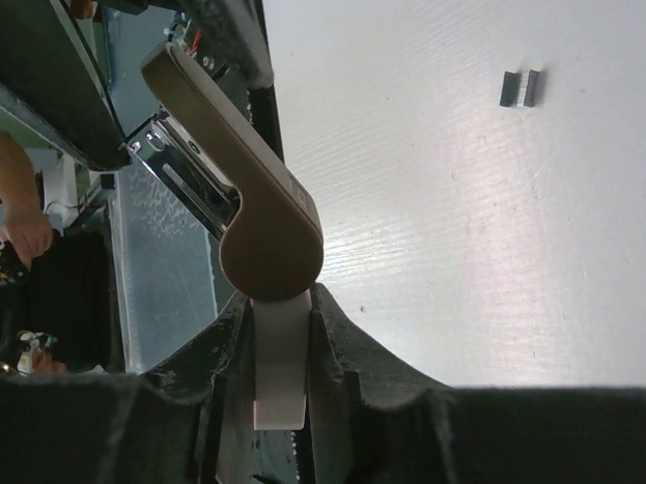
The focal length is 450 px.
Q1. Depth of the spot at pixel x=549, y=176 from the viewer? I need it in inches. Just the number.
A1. 9

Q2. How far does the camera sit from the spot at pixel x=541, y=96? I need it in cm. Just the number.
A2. 22

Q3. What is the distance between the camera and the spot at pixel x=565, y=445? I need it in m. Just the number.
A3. 0.03

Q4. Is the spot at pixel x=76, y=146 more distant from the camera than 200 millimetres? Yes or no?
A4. No

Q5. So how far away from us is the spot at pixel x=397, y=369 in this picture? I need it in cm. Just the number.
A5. 8

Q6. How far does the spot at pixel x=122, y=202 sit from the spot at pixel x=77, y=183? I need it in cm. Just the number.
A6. 33

